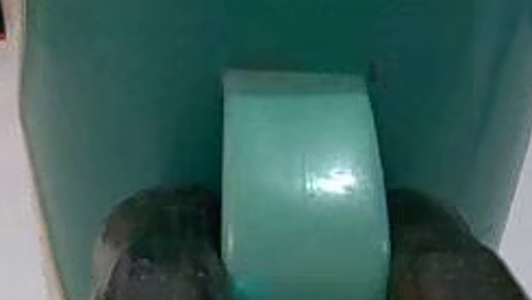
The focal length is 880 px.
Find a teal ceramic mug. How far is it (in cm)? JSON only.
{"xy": [294, 3], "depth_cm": 8.4}
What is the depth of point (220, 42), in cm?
8.7
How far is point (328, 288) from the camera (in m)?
0.074
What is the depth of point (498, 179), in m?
0.115
